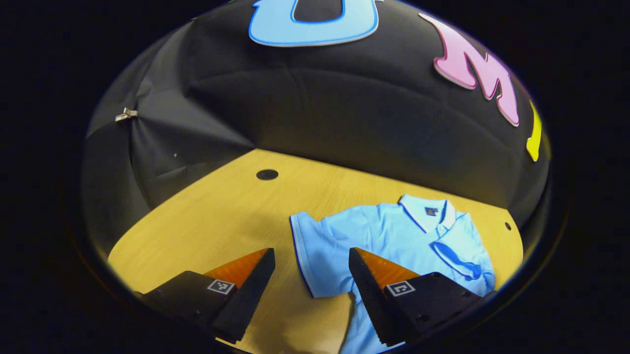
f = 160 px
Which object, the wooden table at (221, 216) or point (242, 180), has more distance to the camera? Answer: point (242, 180)
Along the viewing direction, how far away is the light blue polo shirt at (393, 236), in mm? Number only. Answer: 236
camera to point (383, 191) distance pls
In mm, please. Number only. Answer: 345
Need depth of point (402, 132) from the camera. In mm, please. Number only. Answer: 290
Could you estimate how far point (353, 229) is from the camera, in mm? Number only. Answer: 243
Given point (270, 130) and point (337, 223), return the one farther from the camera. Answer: point (270, 130)
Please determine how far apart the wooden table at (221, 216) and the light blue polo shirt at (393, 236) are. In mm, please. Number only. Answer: 294
